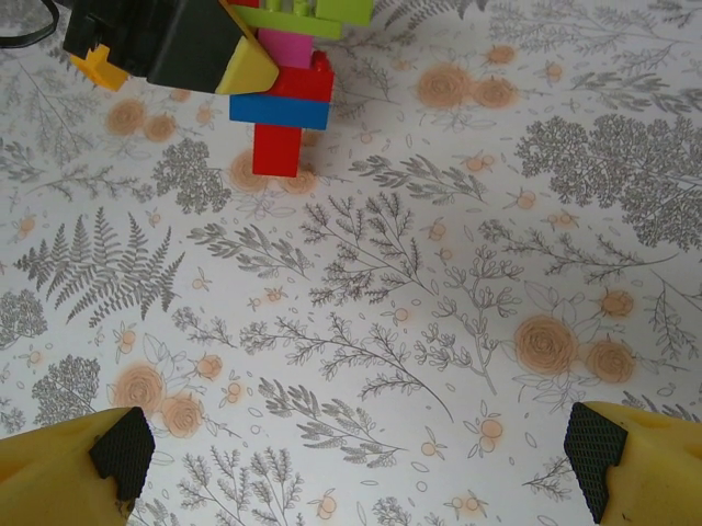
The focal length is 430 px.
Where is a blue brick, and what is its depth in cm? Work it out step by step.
Location: (257, 109)
Endpoints: (230, 105), (326, 115)
Apparent size = √((326 - 230)² + (115 - 105)²) = 97 px
Actual size ≈ 6.1 cm
Distance from the camera = focal length × actual size / apparent size = 430 × 6.1 / 97 = 27.0 cm
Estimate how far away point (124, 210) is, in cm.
36.7
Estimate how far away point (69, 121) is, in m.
0.41
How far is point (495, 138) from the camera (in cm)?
33.5
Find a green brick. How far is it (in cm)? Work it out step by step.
Location: (259, 19)
Endpoints: (240, 15), (341, 30)
Apparent size = √((341 - 240)² + (30 - 15)²) = 102 px
Actual size ≈ 5.7 cm
Distance from the camera = focal length × actual size / apparent size = 430 × 5.7 / 102 = 24.0 cm
